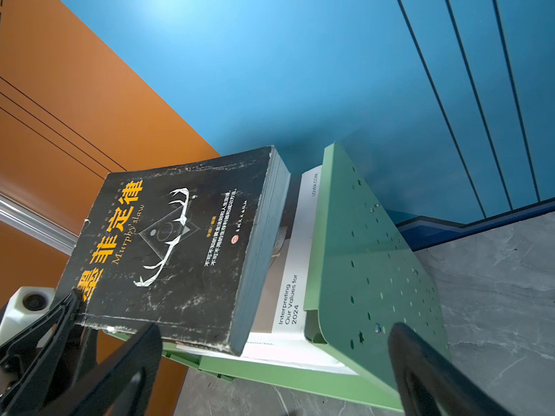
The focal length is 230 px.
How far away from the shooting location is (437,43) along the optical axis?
275 mm

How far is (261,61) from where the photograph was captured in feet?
1.029

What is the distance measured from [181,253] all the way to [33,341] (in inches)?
6.16

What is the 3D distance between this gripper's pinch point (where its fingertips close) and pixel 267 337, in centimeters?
10.7

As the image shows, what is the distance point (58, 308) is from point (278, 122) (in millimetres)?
330

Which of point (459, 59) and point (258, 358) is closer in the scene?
point (258, 358)

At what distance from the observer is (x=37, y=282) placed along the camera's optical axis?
632 millimetres

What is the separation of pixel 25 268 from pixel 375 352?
2.875 ft

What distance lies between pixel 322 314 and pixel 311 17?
0.993 feet

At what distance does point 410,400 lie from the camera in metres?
0.084

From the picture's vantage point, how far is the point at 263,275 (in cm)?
16.2

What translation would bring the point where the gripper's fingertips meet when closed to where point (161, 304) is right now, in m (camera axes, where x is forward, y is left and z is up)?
(0.065, 0.077, -0.014)

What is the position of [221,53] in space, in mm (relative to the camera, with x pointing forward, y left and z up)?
(313, 77, 198)

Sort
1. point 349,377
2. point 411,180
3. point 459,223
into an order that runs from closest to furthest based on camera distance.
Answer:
point 349,377 < point 411,180 < point 459,223

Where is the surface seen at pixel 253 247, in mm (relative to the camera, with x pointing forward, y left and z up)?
(154, 16, -24)

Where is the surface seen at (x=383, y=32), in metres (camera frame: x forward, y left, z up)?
(0.274, -0.125, 0.196)

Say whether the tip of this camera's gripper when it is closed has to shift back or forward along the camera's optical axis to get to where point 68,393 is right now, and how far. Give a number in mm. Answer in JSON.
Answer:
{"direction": "back", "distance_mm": 34}

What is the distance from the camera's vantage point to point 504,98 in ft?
0.999

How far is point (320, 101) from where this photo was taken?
33.9 centimetres

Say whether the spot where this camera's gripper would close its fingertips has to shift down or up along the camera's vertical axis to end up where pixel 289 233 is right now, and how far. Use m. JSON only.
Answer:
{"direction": "up", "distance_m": 0.024}

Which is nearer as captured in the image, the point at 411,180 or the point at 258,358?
the point at 258,358

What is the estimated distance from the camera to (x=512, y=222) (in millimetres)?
426

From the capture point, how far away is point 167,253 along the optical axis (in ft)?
0.592

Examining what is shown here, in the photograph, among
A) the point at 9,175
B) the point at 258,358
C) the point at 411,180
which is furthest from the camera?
the point at 9,175

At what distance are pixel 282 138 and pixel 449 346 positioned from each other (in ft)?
1.353

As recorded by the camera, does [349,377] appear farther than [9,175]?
No

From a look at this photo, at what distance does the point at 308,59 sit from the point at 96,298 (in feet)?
1.100
